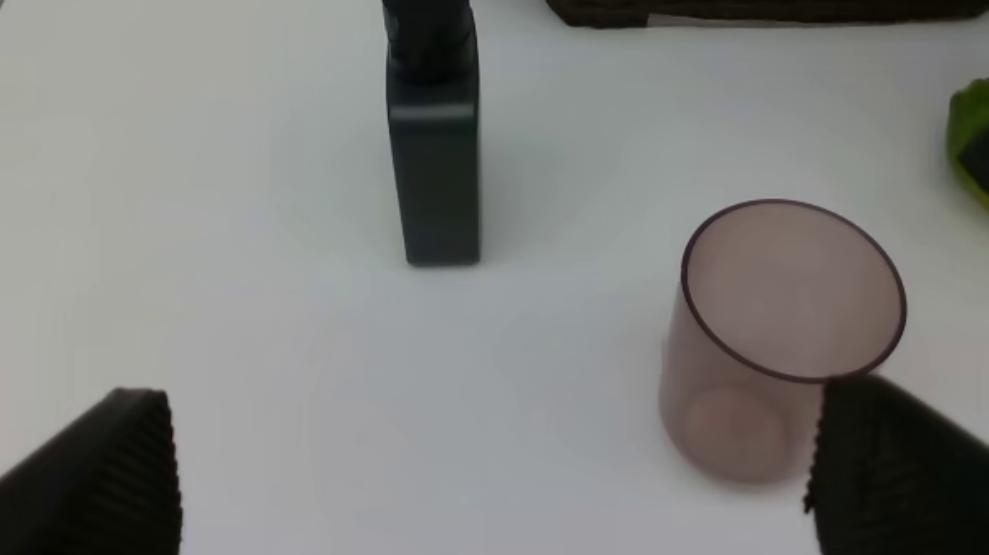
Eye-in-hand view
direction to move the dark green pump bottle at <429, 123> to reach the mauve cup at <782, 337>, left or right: right
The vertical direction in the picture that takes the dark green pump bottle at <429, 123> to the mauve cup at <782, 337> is down.
